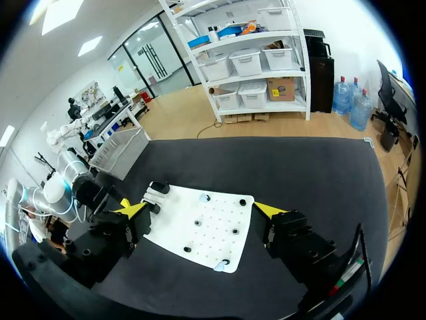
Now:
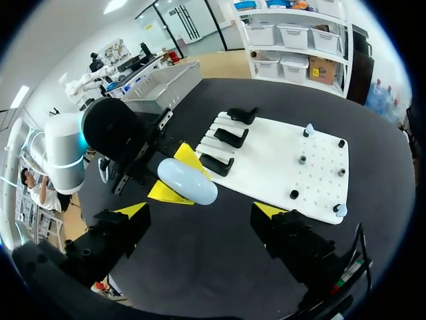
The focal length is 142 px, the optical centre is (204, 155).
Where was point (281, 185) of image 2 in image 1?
[180, 241]
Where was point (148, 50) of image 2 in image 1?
[120, 93]
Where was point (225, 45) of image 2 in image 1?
[191, 79]
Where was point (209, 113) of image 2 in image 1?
[146, 181]
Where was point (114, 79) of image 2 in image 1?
[90, 127]
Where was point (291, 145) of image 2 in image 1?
[193, 210]
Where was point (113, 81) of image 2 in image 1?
[90, 129]
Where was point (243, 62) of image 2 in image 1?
[206, 98]
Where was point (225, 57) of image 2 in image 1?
[192, 93]
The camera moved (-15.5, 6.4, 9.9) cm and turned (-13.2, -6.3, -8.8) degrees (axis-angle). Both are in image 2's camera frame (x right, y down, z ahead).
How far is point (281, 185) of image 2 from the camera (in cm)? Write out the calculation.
Same point in image 1: (180, 241)
Lens distortion: too large to triangulate
Depth by eye ≈ 18.5 cm
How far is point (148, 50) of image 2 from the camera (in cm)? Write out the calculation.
Same point in image 1: (120, 93)
Lens distortion: too large to triangulate
Depth by eye ≈ 254.1 cm
